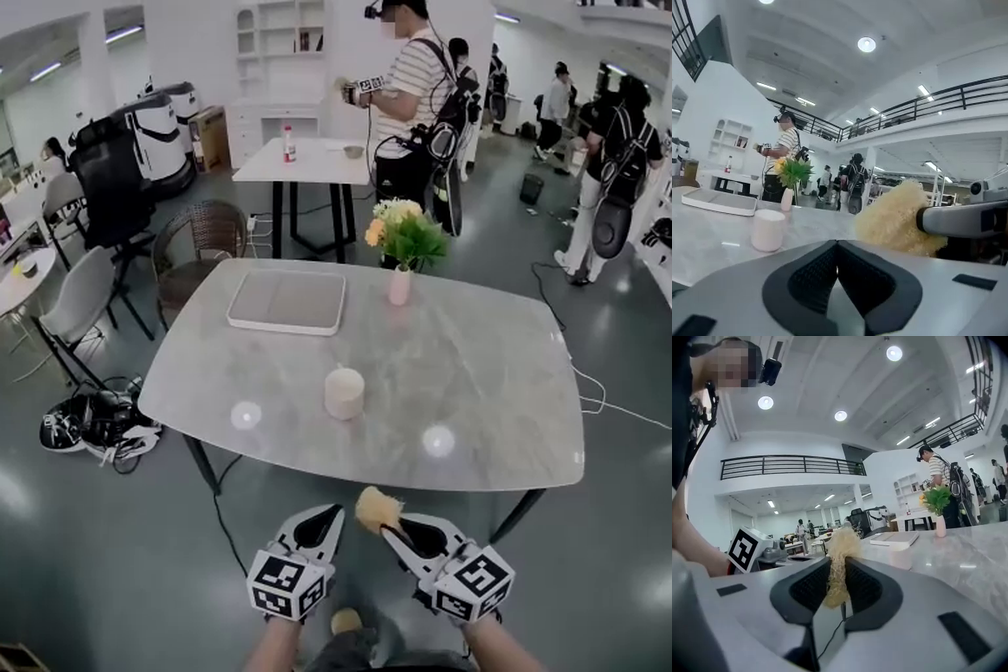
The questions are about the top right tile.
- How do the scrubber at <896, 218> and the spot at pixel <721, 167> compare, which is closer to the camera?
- The scrubber at <896, 218>
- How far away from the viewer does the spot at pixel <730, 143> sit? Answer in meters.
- About 2.575 meters
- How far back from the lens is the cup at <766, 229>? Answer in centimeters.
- About 25.9 centimeters
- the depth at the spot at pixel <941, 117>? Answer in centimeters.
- About 243.5 centimeters
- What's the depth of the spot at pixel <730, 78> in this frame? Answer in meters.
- About 2.450 meters
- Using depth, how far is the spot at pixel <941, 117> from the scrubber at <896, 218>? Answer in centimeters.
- About 340.4 centimeters
